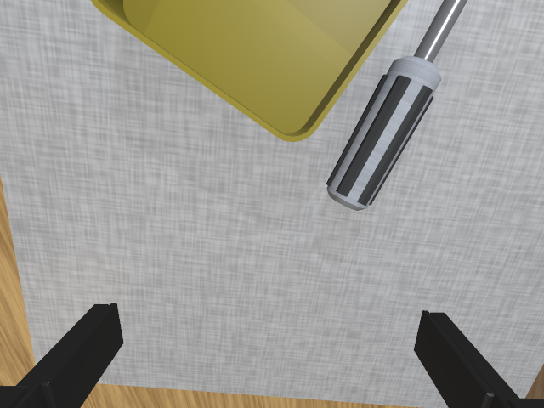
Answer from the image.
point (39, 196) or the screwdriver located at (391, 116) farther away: point (39, 196)
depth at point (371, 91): 14.4 centimeters
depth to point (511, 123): 15.0 centimeters
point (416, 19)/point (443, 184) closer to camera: point (416, 19)
